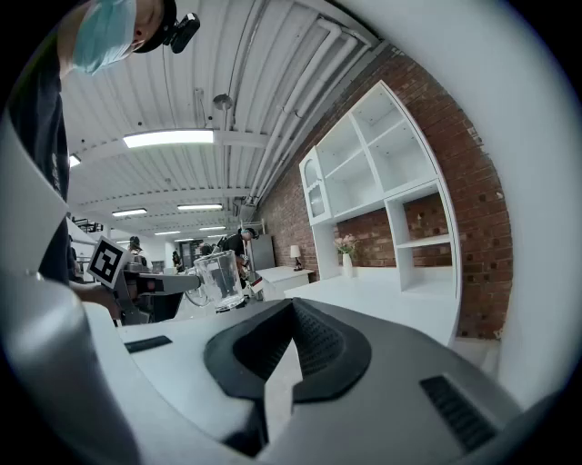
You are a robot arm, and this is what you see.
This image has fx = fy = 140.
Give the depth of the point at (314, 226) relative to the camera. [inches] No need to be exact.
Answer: 50
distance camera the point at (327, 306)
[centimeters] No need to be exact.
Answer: 9
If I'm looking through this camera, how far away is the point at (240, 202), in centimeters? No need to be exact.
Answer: 431
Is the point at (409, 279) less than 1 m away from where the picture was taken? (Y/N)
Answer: Y
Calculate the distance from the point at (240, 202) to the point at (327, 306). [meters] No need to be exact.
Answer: 4.66
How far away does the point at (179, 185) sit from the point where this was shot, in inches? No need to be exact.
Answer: 114
